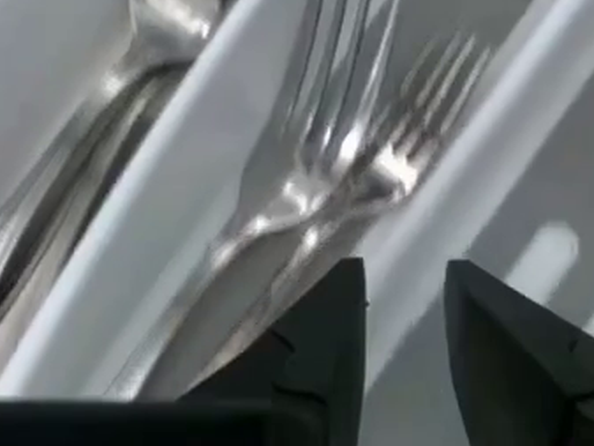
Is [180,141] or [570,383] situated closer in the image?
[570,383]

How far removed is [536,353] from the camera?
6.7cm

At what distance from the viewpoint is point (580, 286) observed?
14.1 cm

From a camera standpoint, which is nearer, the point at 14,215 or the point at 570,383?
the point at 570,383

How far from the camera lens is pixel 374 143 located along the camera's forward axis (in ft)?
0.52

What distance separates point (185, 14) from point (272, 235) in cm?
6.4

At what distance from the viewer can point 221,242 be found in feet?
0.55

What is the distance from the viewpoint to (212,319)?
0.541 ft

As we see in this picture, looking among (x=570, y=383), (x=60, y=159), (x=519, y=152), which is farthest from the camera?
(x=60, y=159)

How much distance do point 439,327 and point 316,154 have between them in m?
0.06

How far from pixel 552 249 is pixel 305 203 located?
2.66 inches

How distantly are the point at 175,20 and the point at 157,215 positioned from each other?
52 mm

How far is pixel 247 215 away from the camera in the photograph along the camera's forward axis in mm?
167

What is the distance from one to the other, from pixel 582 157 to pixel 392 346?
0.229 ft

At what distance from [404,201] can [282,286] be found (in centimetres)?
4.1

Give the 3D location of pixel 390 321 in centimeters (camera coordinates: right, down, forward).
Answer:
(2.4, 2.5, 14.9)

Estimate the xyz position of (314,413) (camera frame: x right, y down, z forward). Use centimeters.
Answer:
(0.2, 1.8, 5.7)

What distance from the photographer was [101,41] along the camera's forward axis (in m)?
0.17

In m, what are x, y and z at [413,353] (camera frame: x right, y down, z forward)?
(0.031, 0.034, 0.149)

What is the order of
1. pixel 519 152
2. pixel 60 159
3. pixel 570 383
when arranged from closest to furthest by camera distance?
pixel 570 383
pixel 519 152
pixel 60 159

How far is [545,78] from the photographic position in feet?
0.47

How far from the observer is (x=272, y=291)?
0.16 m

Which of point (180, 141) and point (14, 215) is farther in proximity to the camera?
point (14, 215)
